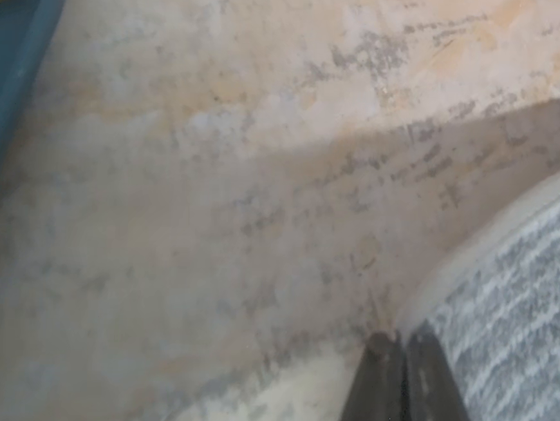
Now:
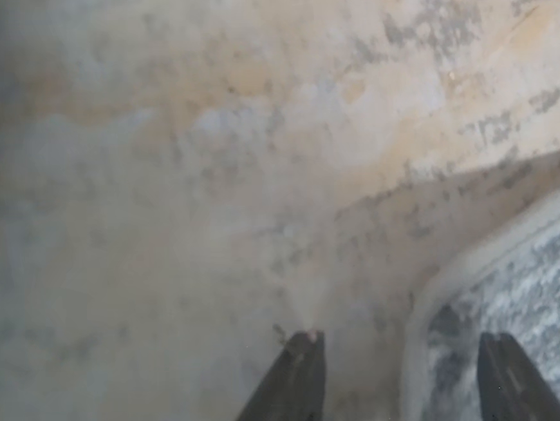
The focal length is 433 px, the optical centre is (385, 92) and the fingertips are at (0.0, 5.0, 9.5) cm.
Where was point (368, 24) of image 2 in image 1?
[319, 52]
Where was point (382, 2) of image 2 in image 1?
[330, 37]
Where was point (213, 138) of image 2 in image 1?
[201, 132]
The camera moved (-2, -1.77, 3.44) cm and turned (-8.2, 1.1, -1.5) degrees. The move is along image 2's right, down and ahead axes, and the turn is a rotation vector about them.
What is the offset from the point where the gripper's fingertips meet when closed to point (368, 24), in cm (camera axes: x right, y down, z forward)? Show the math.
Match in image 1: (319, 52)
Lens distortion: small
Without the rotation = (319, 52) rotated by (8.2, -1.1, 1.5) degrees = (311, -14)
Parallax in x = 311 - 368 = -57 px
Pixels from centre = 311 - 385 = -74 px
Depth = (focal length * move right - pixels from centre * move ahead) / parallax = (433 * (-2) - (-74) * 3.44) / (-57) = (-866 - (-254.56)) / (-57) = -611.44 / (-57) = 10.7 cm
Right of the camera = (x - centre x) * depth / focal length = (368 - 385) * 10.7 / 433 = -0.4 cm
Down from the camera = (y - centre y) * depth / focal length = (24 - 92) * 10.7 / 433 = -1.7 cm
Offset = (right, down, depth) - fingertips = (-0.4, -1.7, 10.7) - (0.0, 5.0, 9.5) = (-0.4, -6.7, 1.2) cm
Would closing now pinch that exact spot? no
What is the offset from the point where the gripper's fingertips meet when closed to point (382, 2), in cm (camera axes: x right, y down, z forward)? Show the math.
Match in image 1: (330, 37)
Lens distortion: small
Without the rotation = (330, 37) rotated by (8.2, -1.1, 1.5) degrees = (322, -29)
Parallax in x = 322 - 382 = -60 px
Pixels from centre = 322 - 385 = -63 px
Depth = (focal length * move right - pixels from centre * move ahead) / parallax = (433 * (-2) - (-63) * 3.44) / (-60) = (-866 - (-216.72)) / (-60) = -649.28 / (-60) = 10.8 cm
Right of the camera = (x - centre x) * depth / focal length = (382 - 385) * 10.8 / 433 = -0.1 cm
Down from the camera = (y - centre y) * depth / focal length = (2 - 92) * 10.8 / 433 = -2.2 cm
Offset = (right, down, depth) - fingertips = (-0.1, -2.2, 10.8) - (0.0, 5.0, 9.5) = (-0.1, -7.2, 1.3) cm
Would closing now pinch that exact spot? no
